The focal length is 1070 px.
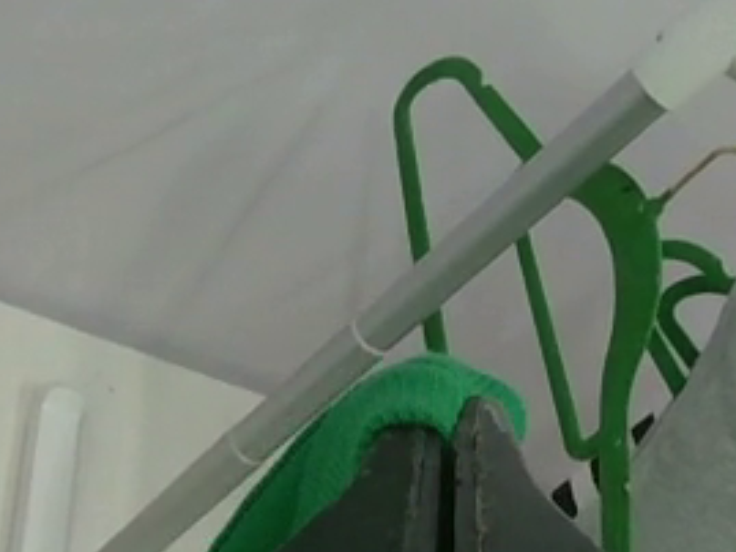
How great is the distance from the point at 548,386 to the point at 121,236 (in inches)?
15.84

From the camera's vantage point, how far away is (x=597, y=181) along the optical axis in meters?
0.415

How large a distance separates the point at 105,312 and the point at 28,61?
23.3 centimetres

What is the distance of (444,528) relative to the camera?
0.327 ft

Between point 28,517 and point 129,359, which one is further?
point 129,359

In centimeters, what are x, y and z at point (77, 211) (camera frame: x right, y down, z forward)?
(-20.3, -4.5, 76.9)

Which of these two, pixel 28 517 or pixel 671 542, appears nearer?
pixel 671 542

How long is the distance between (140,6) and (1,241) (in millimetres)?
228

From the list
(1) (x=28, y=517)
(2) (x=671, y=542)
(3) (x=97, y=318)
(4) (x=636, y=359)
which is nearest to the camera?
(4) (x=636, y=359)

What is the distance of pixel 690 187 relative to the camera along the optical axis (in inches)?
31.27

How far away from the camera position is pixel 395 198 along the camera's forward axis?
0.781 meters

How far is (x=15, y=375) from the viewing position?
784 mm

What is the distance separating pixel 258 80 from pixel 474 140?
156 mm

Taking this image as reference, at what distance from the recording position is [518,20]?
0.679m

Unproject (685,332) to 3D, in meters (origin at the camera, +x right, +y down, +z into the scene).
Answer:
(0.205, 0.036, 0.677)

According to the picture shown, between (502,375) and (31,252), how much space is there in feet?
1.330

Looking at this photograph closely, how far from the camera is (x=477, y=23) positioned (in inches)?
26.72

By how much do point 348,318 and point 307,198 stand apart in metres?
0.135

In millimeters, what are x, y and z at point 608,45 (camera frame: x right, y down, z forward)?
(159, -152, 695)

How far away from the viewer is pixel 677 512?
0.589m

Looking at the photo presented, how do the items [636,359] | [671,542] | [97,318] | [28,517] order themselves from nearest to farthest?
[636,359] < [671,542] < [28,517] < [97,318]

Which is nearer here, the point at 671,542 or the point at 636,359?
the point at 636,359

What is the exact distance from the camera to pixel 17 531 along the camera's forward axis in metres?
0.696
